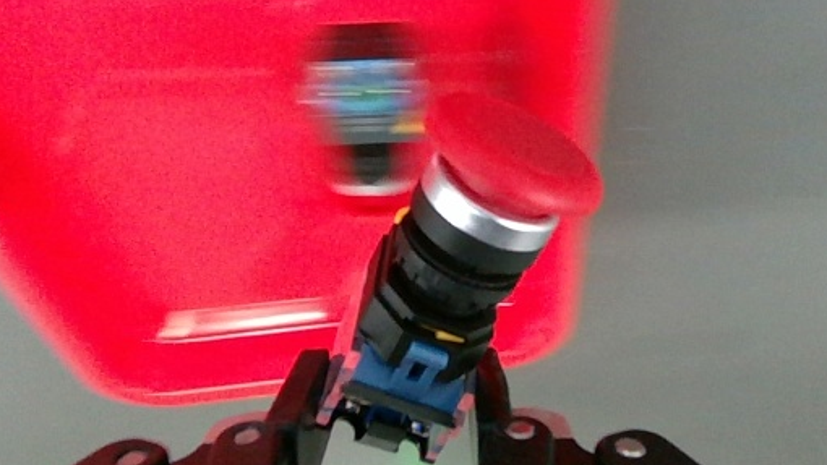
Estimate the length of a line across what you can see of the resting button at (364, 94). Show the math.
Real size ≈ 7.0 cm
Edge pixels: (364, 23), (364, 196)
Size in pixels = 196 − 23 = 173 px
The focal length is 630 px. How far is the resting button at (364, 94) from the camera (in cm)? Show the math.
Depth = focal length × real size / size in pixels = 630 × 7.0 / 173 = 25.5 cm
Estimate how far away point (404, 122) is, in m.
0.245
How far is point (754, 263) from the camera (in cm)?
37.1
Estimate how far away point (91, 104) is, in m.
0.258
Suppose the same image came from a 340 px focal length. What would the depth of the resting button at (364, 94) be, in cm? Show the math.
Depth = focal length × real size / size in pixels = 340 × 7.0 / 173 = 13.8 cm
